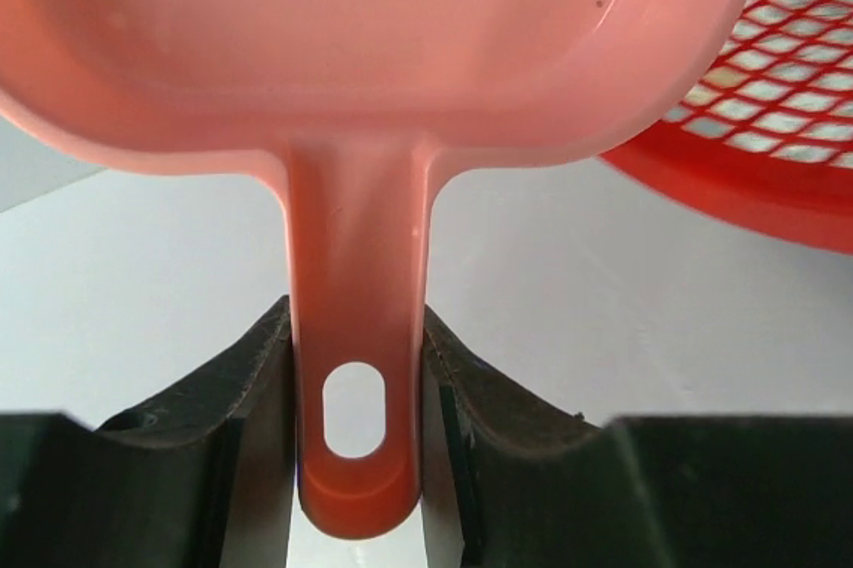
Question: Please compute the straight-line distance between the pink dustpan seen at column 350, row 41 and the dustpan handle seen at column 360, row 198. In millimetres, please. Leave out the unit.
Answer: 33

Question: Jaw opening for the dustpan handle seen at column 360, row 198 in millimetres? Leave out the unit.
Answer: 24

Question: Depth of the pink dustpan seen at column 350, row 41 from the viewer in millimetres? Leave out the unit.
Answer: 115

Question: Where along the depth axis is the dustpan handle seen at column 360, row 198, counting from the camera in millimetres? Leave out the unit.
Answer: 106

